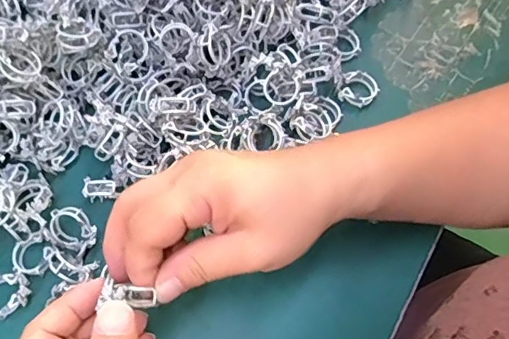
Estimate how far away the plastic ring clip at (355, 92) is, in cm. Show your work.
Opposite edges: (336, 88), (379, 89)
Real span ~ 3.1 cm
Span in pixels = sqrt((379 - 336)**2 + (89 - 88)**2) = 43 px
Focal length ~ 470 px
Distance from the camera = focal length * real span / span in pixels = 470 * 3.1 / 43 = 33.9 cm
